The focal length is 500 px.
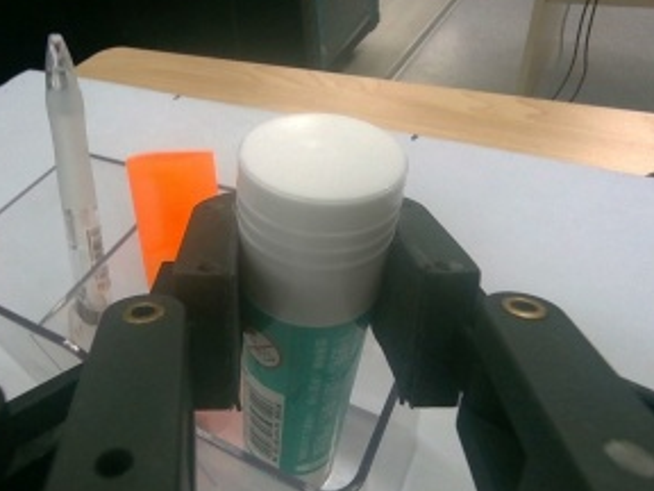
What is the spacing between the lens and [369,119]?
38.6 centimetres

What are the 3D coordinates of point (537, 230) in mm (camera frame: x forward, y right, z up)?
(263, 105, 8)

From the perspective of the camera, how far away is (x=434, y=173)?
0.301 m

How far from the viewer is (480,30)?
6.874 feet

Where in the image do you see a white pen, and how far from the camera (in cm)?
(71,171), 15.3 cm

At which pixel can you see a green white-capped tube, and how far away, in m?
(316, 228), 0.078 m

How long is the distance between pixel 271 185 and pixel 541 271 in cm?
20.1

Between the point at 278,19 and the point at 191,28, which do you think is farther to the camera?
the point at 278,19

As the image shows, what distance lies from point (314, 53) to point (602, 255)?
1539mm

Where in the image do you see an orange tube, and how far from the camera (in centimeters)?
(169, 210), 13.1 centimeters

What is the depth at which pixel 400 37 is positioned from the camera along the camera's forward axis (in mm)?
2108

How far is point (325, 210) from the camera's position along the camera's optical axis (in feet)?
0.249

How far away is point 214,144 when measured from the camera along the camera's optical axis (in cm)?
34.4

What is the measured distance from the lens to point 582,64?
5.884ft

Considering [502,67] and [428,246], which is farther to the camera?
[502,67]

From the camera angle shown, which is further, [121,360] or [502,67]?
[502,67]

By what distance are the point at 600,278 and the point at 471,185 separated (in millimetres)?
83

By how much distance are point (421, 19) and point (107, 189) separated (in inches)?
92.66

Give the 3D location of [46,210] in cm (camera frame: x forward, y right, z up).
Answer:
(15.5, -9.4, 1.2)

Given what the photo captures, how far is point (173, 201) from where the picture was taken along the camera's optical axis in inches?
5.13
